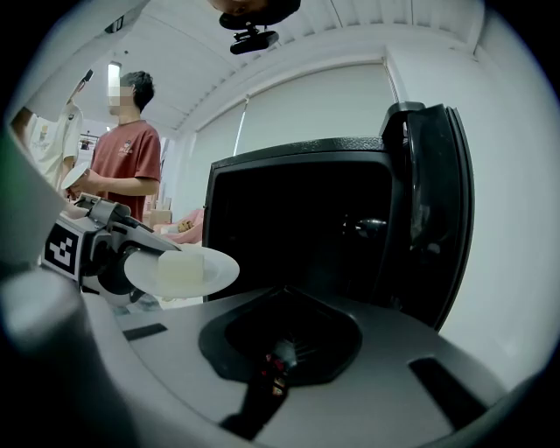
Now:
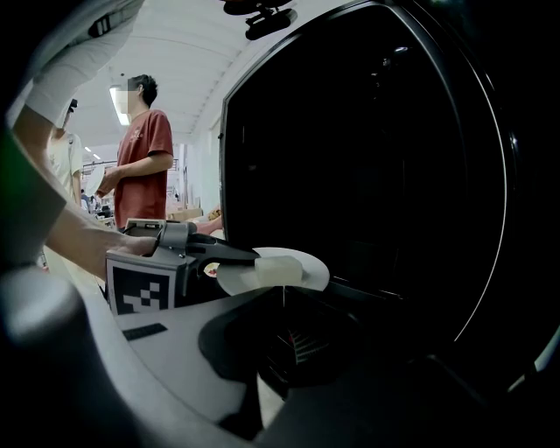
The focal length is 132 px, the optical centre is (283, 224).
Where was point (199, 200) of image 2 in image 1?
[169, 201]
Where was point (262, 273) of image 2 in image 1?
hidden
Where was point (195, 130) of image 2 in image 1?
[181, 128]
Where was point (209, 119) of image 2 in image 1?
[198, 121]
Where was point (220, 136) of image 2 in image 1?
[206, 206]
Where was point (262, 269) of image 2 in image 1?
hidden
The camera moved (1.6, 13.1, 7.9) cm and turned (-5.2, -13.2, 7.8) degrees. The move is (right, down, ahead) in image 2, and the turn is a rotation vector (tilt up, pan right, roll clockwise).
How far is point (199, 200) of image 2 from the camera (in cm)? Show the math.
Same point in image 1: (169, 201)
Lens distortion: too large to triangulate
Estimated depth: about 290.1 cm
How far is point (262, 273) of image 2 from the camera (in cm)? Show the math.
Same point in image 1: hidden, so can't triangulate
Estimated depth: about 14.5 cm
